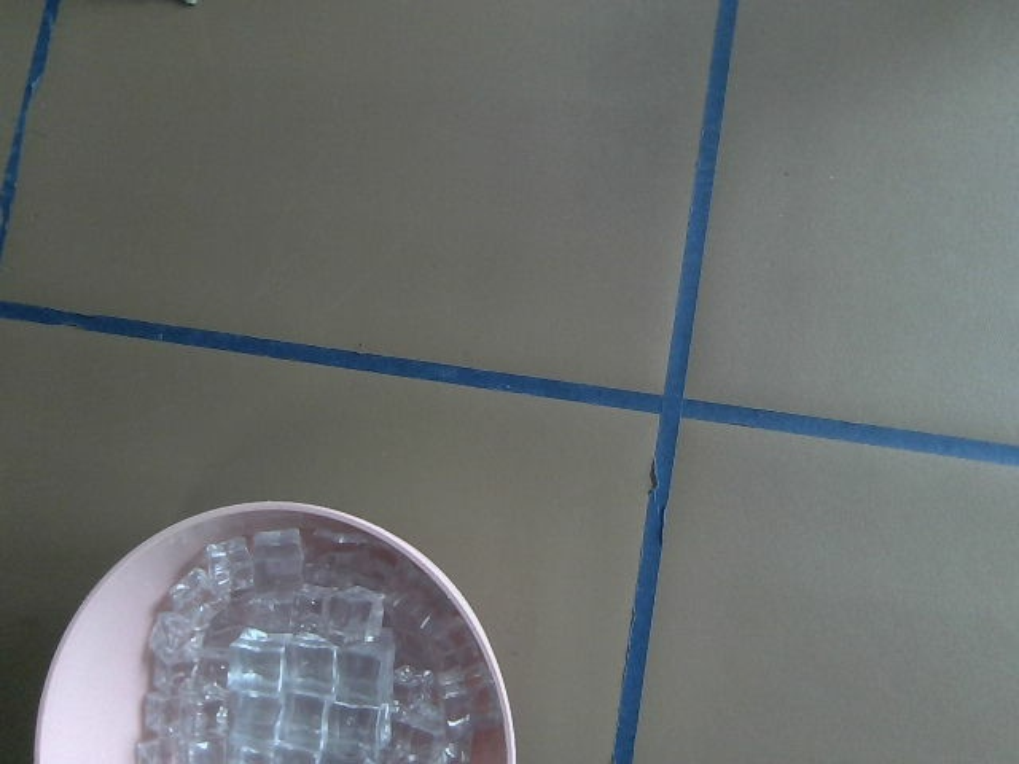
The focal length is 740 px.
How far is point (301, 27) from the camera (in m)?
0.433
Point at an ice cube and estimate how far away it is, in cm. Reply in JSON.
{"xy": [228, 557], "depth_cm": 35.1}
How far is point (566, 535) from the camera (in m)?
0.390
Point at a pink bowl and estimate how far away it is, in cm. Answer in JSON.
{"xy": [97, 683], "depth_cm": 33.5}
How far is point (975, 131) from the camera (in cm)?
38.9
